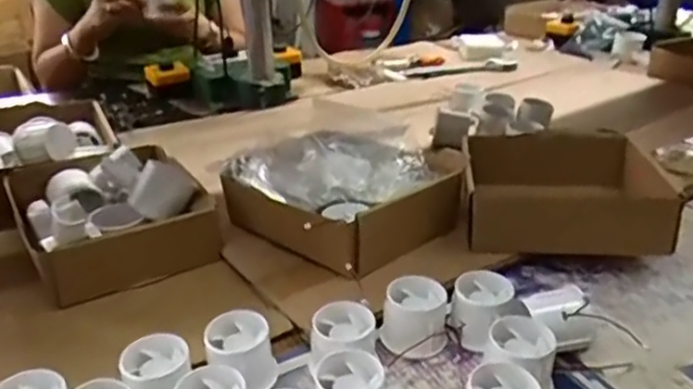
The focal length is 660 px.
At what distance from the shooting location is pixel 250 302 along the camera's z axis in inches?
24.83

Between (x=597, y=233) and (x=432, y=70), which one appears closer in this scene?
(x=597, y=233)

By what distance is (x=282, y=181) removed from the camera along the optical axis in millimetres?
728

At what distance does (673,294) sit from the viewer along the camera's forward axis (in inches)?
26.07

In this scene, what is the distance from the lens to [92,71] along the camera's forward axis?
4.590 ft

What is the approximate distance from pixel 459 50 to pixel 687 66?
1.696 feet

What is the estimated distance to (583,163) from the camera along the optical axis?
0.841 meters

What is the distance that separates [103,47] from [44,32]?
0.507 feet

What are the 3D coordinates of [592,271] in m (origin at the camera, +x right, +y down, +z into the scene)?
(0.259, 0.082, 0.692)

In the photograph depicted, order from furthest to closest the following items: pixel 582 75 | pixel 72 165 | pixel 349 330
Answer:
pixel 582 75, pixel 72 165, pixel 349 330

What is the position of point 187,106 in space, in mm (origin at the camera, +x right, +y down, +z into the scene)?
(-289, -161, 1194)

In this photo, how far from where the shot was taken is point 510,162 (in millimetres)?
897

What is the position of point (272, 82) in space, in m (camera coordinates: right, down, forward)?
(-0.126, -0.191, 1.121)

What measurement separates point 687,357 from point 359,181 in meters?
0.360

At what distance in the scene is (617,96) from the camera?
1.296 metres

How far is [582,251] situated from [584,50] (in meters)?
0.866

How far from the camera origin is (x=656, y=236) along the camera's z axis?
65.1 cm

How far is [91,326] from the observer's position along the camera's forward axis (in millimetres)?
639

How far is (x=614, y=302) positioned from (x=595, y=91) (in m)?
0.788

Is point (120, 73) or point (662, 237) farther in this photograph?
point (120, 73)

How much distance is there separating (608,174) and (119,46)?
967 mm

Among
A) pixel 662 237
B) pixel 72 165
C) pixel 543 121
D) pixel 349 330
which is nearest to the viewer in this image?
pixel 349 330

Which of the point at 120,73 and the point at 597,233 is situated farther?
the point at 120,73
